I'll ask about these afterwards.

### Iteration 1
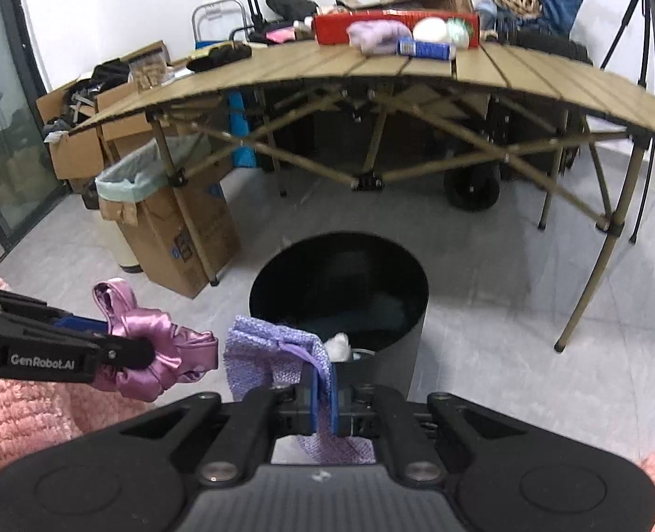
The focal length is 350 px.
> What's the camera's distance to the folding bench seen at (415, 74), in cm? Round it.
~31 centimeters
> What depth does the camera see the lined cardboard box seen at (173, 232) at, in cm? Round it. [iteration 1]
~72 centimeters
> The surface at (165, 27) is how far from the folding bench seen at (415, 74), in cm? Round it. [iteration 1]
~174 centimeters

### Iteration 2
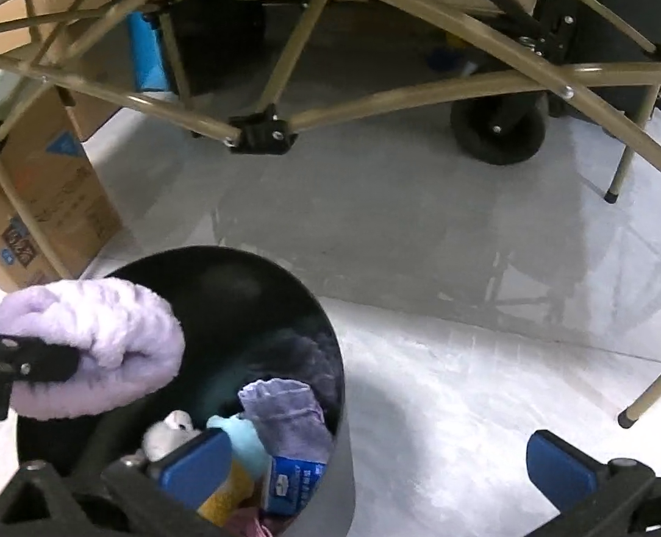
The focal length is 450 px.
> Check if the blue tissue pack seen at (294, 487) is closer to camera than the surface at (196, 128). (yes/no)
no
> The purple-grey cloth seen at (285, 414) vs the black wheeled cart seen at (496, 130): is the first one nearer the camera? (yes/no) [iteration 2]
yes
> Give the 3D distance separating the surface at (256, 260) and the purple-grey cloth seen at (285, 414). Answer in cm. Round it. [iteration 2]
~18 centimeters
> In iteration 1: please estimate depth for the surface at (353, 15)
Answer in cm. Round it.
~55 centimeters
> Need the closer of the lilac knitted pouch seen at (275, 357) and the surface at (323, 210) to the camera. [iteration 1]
the lilac knitted pouch seen at (275, 357)
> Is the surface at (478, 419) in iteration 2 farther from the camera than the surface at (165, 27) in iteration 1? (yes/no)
no
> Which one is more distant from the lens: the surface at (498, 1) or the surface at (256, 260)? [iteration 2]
the surface at (498, 1)
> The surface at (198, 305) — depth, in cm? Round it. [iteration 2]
~35 centimeters
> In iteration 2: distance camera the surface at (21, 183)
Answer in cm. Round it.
~52 centimeters
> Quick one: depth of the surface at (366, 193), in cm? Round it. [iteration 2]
~74 centimeters
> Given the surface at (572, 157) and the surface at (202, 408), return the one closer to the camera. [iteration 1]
the surface at (202, 408)
